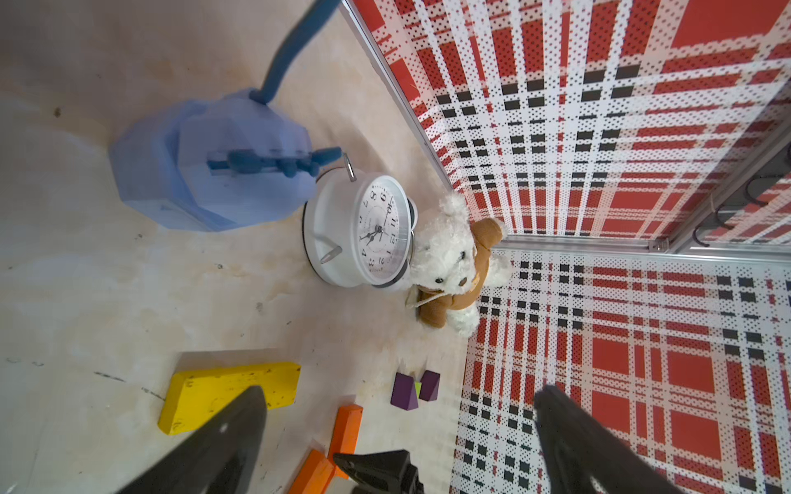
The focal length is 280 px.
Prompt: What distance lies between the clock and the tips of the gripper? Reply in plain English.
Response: It's 6.2 inches.

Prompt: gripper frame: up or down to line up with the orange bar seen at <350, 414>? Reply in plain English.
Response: To aim directly at the orange bar seen at <350, 414>, the end effector must shift, in its own frame, down.

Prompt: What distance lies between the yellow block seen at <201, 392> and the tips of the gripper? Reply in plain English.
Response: It's 5.7 inches.

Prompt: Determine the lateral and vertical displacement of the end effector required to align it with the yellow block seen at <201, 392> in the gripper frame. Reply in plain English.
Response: You'd move 4.7 inches to the left and 2.5 inches down.

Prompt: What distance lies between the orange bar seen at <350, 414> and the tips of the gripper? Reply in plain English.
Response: It's 9.6 inches.

